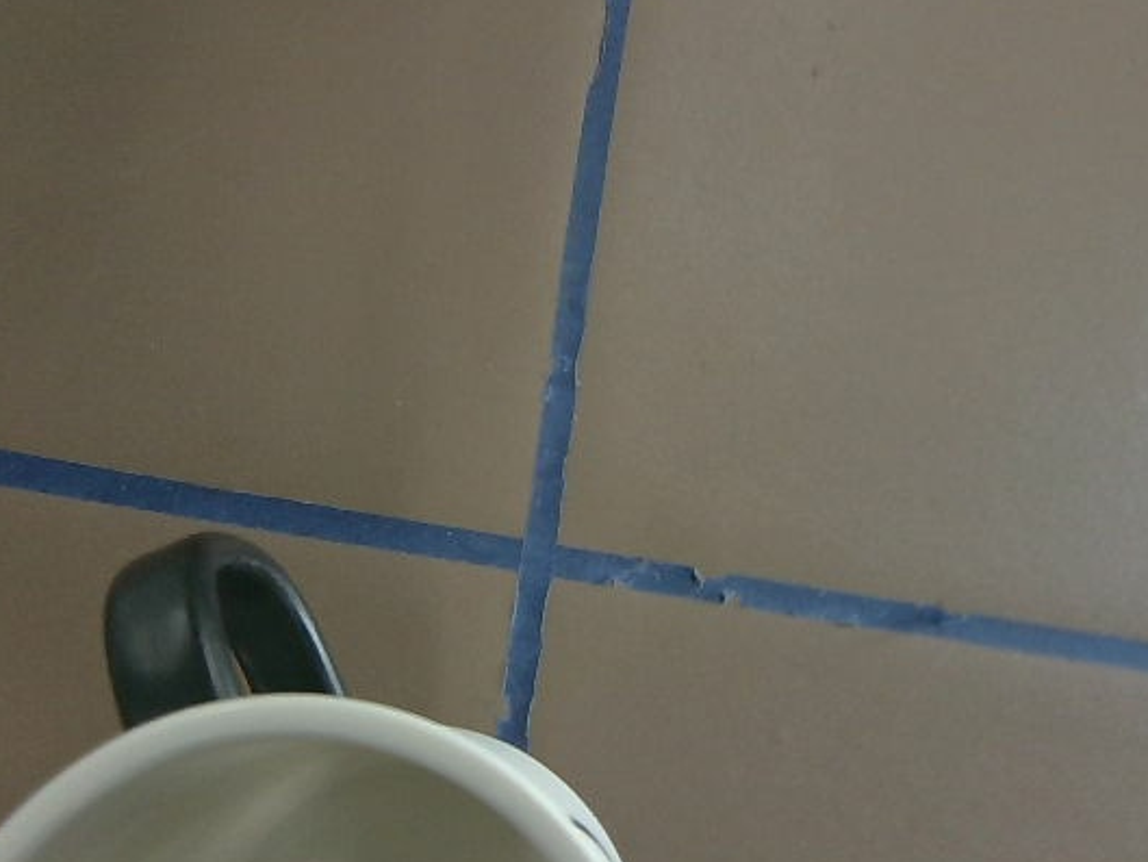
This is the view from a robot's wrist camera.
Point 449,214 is 0.0 cm above the tabletop.
